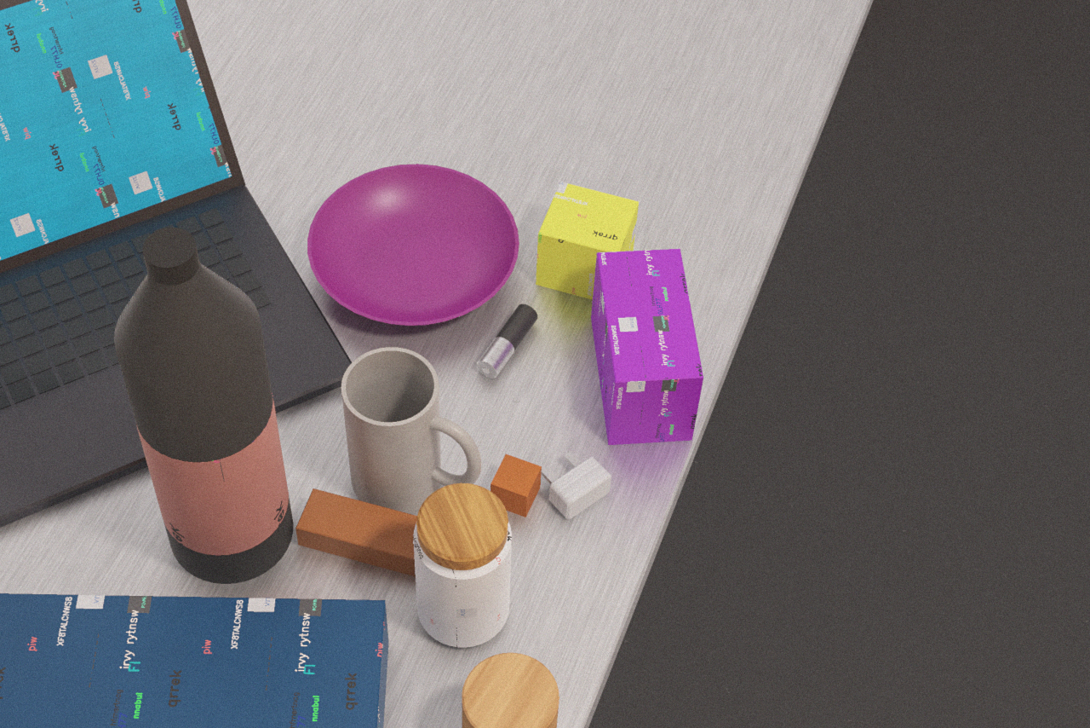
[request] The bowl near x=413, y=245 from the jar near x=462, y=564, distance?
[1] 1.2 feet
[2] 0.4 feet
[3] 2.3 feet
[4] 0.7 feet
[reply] [1] 1.2 feet
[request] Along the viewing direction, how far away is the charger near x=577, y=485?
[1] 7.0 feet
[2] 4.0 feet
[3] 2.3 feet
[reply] [2] 4.0 feet
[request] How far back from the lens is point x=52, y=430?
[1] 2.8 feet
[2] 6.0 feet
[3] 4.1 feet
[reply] [3] 4.1 feet
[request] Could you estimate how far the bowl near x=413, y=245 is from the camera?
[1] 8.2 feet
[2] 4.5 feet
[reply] [2] 4.5 feet
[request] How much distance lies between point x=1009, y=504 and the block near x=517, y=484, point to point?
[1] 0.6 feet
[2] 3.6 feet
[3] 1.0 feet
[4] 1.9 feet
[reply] [2] 3.6 feet
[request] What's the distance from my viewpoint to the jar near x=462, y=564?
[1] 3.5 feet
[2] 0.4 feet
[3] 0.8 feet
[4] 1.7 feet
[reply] [1] 3.5 feet
